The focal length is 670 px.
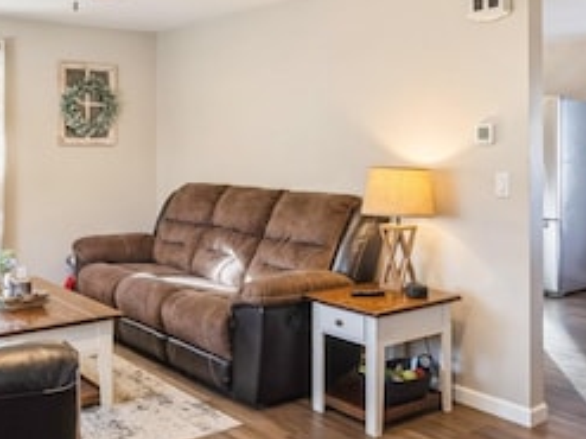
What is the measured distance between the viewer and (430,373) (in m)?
3.66

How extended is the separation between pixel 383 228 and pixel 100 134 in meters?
2.88

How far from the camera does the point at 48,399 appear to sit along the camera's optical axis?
58.3 inches

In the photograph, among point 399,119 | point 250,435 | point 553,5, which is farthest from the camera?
point 553,5

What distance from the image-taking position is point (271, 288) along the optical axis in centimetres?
352

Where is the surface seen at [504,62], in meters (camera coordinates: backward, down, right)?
(-3.38, -0.79, 1.03)

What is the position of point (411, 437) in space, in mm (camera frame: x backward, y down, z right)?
(-3303, 999, 534)

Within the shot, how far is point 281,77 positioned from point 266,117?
1.07 feet

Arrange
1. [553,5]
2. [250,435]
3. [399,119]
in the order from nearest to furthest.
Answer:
[250,435] < [399,119] < [553,5]

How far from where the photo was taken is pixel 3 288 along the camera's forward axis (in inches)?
137

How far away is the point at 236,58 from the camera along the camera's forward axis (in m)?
5.13

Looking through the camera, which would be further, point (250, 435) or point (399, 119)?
point (399, 119)

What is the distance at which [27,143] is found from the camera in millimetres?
5217

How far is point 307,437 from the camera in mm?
3248

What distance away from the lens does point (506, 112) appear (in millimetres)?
3396

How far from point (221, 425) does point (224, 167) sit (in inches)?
96.8

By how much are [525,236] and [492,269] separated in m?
0.26

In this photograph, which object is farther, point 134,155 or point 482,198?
point 134,155

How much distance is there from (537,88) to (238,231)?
2.14 meters

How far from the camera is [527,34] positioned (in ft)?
10.7

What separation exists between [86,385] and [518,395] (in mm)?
2213

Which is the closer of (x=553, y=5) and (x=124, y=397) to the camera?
(x=124, y=397)

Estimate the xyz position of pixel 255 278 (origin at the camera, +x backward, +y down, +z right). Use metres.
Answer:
(-3.88, 0.33, -0.23)
